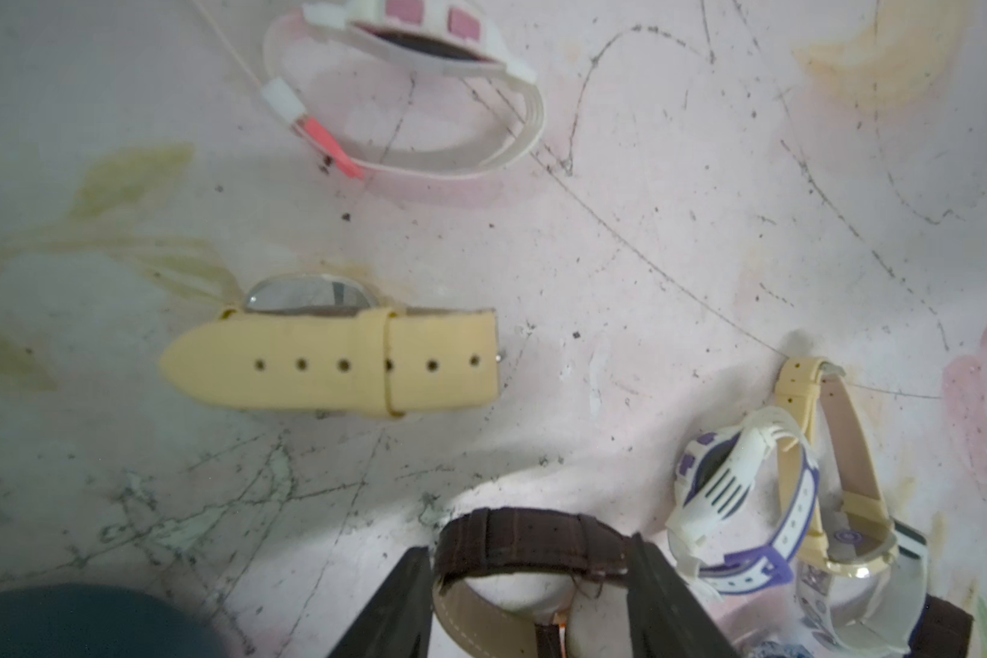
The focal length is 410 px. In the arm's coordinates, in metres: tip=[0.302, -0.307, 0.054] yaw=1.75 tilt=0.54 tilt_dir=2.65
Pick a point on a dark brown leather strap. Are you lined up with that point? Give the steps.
Dark brown leather strap: pixel (526, 543)
Where the gripper would land: (513, 538)
Error right in the picture ~ 0.003 m
Error up in the picture ~ -0.001 m
Picture right, in the arm's axes = (cos(yaw), sin(yaw)) = (cos(1.75), sin(1.75)) = (-0.178, 0.984)
Picture up, in the arm's axes = (-sin(yaw), cos(yaw)) = (-0.984, -0.178)
Move = error right * picture right + error up * picture up = 0.003 * (-0.178, 0.984) + (-0.001) * (-0.984, -0.178) = (0.000, 0.003) m
Goal = tip + move = (0.302, -0.307) + (0.000, 0.003) = (0.302, -0.304) m
Distance to move = sqrt(0.000**2 + 0.003**2) = 0.003 m
Lined up (within 0.02 m)? 0.003 < 0.02, so yes
